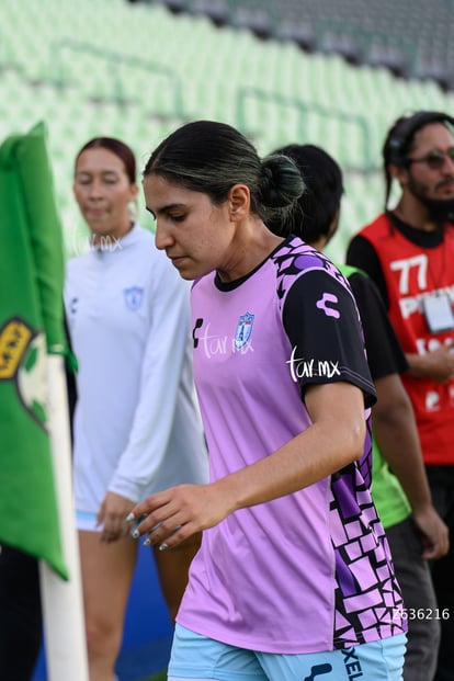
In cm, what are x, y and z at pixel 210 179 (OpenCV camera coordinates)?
(-3, -27, 341)

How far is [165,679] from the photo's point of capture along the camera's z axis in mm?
6772

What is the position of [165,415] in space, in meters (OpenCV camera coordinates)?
(-0.16, 0.19, 5.35)

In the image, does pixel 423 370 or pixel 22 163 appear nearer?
pixel 22 163

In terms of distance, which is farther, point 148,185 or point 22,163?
point 148,185

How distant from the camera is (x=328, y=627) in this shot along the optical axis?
132 inches

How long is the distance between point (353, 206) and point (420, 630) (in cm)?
1323

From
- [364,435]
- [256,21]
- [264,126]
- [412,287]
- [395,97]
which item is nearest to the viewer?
[364,435]

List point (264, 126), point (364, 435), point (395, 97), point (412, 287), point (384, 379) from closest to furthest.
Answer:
point (364, 435) → point (384, 379) → point (412, 287) → point (264, 126) → point (395, 97)

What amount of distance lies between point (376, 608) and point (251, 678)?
28 cm

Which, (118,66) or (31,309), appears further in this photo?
(118,66)

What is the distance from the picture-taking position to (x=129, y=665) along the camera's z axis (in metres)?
7.13

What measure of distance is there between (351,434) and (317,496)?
0.39 m

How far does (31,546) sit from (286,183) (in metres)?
1.41

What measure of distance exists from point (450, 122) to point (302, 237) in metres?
1.54

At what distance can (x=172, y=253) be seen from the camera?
3.44 m

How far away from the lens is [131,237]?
5784 mm

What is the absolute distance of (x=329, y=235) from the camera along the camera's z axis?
4729mm

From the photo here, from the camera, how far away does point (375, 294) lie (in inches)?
181

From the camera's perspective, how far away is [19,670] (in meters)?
5.27

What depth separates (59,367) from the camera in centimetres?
259

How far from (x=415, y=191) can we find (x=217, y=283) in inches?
87.1

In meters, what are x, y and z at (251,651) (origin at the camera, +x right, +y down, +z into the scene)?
(0.04, 0.53, 3.52)
